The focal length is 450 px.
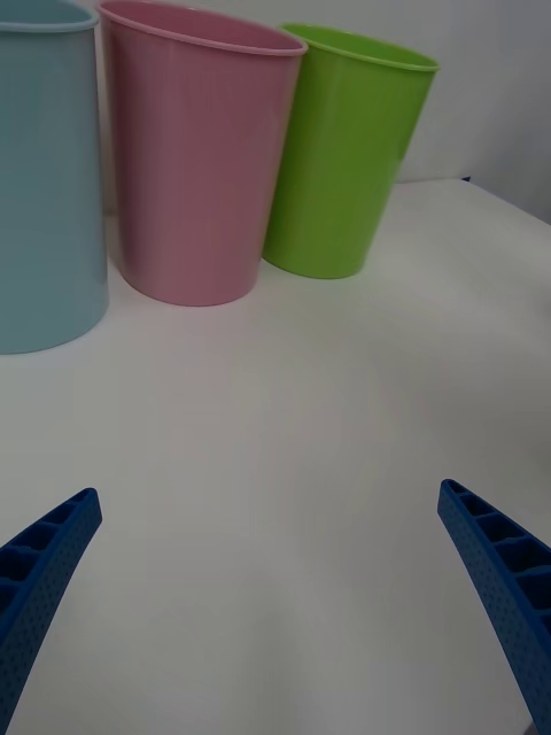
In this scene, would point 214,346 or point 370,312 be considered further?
point 370,312

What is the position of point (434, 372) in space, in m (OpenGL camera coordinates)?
(0.154, -0.003, -0.432)

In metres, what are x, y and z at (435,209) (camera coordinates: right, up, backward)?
(0.275, 0.273, -0.764)

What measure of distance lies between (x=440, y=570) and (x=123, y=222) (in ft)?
1.250

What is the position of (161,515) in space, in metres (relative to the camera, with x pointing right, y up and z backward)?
(-0.070, -0.090, -0.279)

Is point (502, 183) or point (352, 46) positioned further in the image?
point (502, 183)

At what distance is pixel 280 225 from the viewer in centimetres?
49.7

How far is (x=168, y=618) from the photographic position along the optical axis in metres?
0.237

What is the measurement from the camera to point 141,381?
1.189 ft

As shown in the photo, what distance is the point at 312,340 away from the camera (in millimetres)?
440

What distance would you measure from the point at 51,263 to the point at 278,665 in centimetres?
29.7

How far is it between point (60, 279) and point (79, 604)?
22.6 cm

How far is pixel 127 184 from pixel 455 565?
0.382 m

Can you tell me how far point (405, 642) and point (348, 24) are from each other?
68.3 centimetres

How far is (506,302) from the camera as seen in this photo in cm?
56.5

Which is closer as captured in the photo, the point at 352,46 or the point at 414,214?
the point at 352,46

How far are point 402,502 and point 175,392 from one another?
0.623 feet

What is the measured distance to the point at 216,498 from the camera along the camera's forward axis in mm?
294

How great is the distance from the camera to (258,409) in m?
0.359

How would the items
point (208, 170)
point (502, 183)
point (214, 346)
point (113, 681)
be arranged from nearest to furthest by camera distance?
point (113, 681), point (208, 170), point (214, 346), point (502, 183)

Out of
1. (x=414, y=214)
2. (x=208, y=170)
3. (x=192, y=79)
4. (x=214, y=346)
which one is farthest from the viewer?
(x=414, y=214)

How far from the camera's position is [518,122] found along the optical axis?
0.906 m

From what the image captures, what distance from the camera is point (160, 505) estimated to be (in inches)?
11.16
